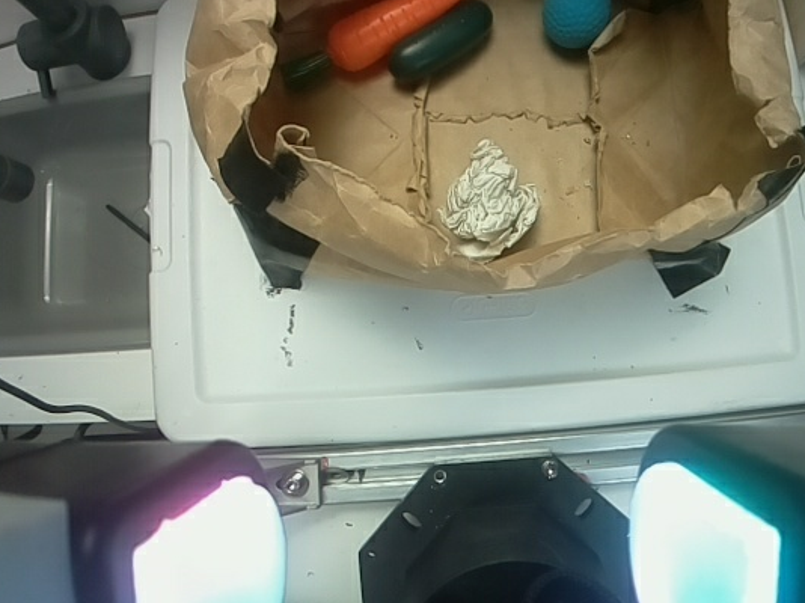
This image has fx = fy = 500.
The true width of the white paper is 4.9 cm.
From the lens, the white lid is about 28.6 cm away.
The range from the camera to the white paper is 26.2 cm.
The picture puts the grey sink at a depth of 36.1 cm.
